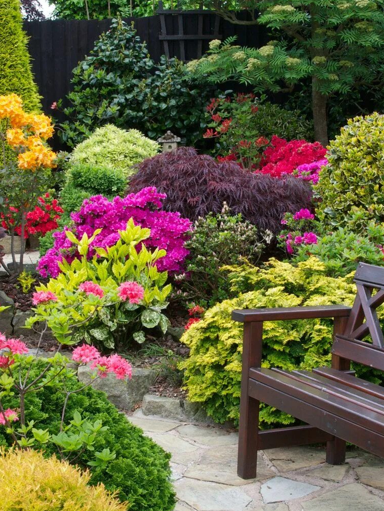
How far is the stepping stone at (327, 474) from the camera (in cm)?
364.5
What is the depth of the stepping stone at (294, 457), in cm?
386.5
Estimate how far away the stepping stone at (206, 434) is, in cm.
419.9
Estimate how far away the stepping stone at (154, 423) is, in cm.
441.4
